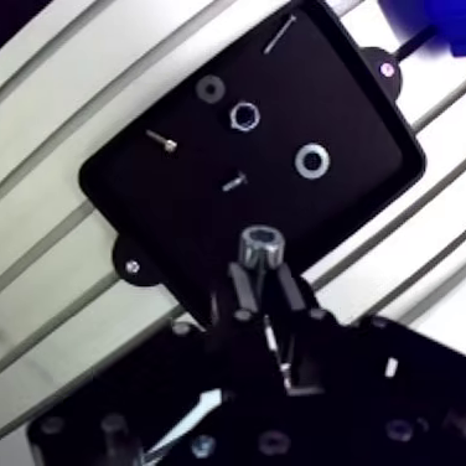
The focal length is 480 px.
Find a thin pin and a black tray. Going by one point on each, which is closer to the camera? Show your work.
Thin pin: at (279, 34), depth: about 28.2 cm
Black tray: at (185, 205), depth: about 31.9 cm
Comparison: 28.2 < 31.9
Answer: thin pin
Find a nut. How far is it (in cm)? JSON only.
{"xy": [243, 117], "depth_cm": 29.9}
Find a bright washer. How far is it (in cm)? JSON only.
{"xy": [314, 159], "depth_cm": 30.9}
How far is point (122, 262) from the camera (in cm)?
32.5
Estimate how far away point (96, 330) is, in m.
0.353
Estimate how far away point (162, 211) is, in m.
0.320
